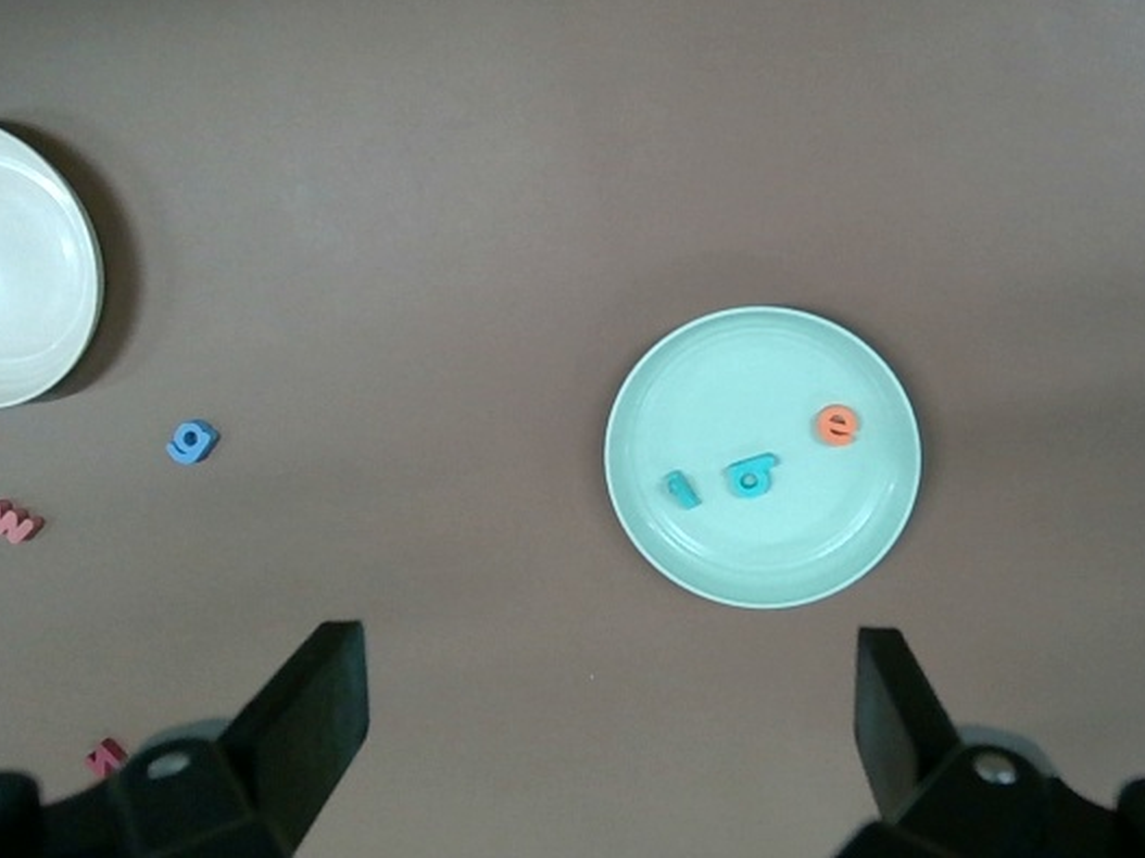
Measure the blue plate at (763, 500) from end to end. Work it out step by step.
Physical size ≈ 19.7 cm
Endpoints: (653, 348), (871, 566)
Size in the image = sqrt((871 - 653)^2 + (566 - 348)^2) = 308 px
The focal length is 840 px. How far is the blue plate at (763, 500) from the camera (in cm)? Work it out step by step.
Distance = focal length * physical size / size in the image = 840 * 19.7 / 308 = 53.7 cm
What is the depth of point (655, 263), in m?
0.541
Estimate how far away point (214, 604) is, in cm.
61.6
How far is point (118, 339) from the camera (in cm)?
59.0
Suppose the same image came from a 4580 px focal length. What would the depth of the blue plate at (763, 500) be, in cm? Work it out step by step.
Distance = focal length * physical size / size in the image = 4580 * 19.7 / 308 = 292.9 cm
